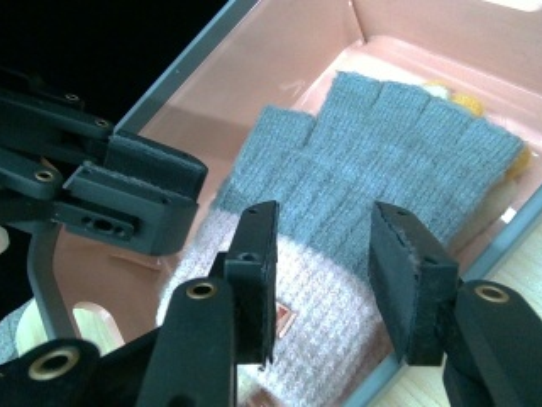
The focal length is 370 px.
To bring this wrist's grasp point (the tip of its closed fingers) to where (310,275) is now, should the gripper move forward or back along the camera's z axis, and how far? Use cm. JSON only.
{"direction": "forward", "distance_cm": 2.4}

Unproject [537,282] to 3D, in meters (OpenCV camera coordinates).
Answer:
(0.125, 0.037, 0.166)

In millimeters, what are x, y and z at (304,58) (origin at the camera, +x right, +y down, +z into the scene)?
(23, -101, 256)

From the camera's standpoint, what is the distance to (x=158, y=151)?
154 millimetres

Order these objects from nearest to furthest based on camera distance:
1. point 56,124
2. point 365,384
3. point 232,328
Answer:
point 232,328 → point 365,384 → point 56,124

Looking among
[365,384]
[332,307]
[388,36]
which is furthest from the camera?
[388,36]

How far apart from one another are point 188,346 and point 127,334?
0.181 metres

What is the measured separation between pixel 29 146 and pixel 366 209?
141 millimetres

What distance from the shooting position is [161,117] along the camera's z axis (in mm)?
224

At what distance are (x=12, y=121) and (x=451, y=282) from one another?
0.541ft

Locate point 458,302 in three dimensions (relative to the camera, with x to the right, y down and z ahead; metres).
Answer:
(0.034, 0.018, 0.066)

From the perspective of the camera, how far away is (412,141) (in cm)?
16.5

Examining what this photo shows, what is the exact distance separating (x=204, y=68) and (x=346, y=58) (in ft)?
0.359

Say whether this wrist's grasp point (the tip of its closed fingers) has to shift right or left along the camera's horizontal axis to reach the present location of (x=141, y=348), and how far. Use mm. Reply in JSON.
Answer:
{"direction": "left", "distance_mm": 36}

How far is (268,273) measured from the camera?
0.246ft

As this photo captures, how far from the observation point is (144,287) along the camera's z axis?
0.251 metres

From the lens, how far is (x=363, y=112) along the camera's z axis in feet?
0.587

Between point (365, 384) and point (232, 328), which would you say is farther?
point (365, 384)

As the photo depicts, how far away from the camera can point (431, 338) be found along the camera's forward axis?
72 millimetres

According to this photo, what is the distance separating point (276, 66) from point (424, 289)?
21.1cm

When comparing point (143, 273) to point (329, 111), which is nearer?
point (329, 111)

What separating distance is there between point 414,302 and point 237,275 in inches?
1.36

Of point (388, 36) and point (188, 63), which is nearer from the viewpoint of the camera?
point (188, 63)

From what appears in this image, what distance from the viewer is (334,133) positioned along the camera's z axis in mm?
177

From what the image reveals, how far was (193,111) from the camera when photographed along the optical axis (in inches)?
9.17

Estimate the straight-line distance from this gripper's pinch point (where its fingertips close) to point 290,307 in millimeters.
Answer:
37

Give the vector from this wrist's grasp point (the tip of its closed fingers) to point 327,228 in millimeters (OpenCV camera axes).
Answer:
(9, 3, 35)
